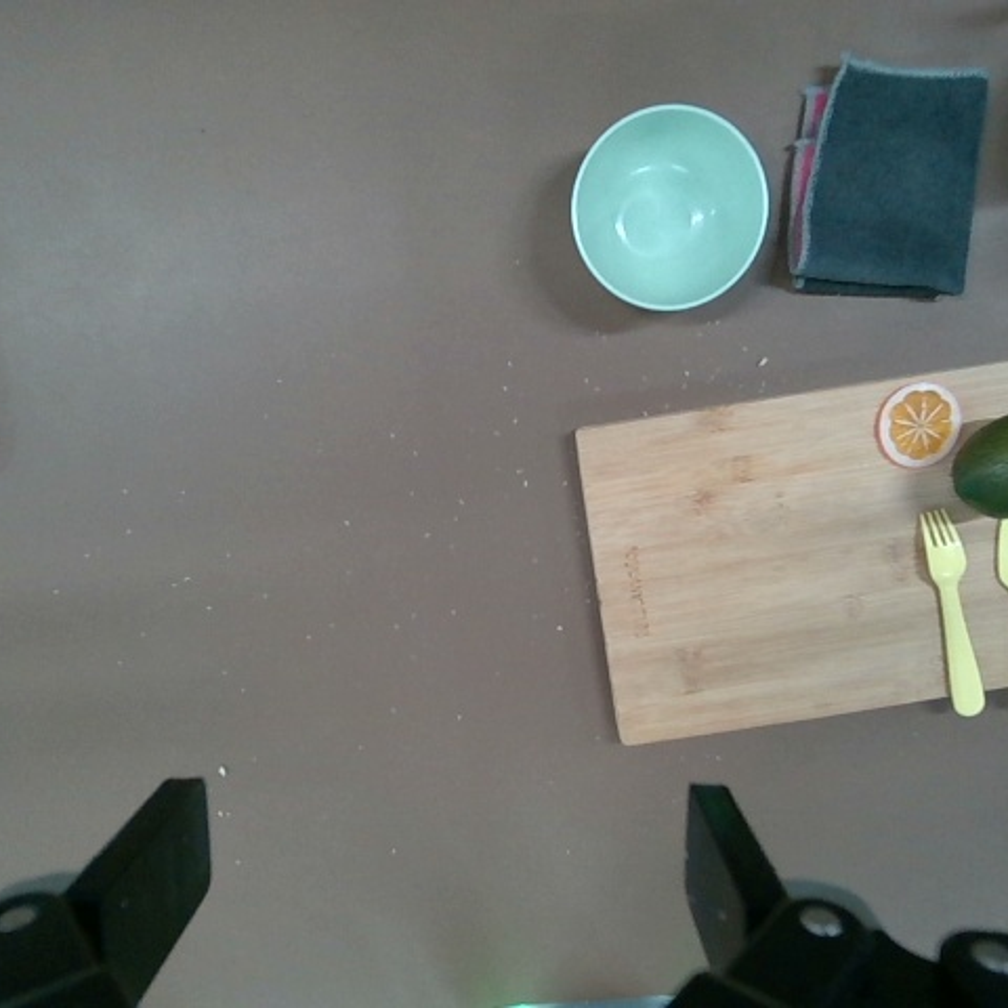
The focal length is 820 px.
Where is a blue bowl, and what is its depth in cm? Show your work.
Location: (668, 211)
Endpoints: (669, 106), (669, 309)
Size in the image = 309 - 106 = 203 px
True size ≈ 11.9 cm
Depth = focal length × true size / size in the image = 820 × 11.9 / 203 = 48.1 cm
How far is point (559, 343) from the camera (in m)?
0.561
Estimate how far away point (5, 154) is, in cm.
53.9
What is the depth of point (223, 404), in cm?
57.1
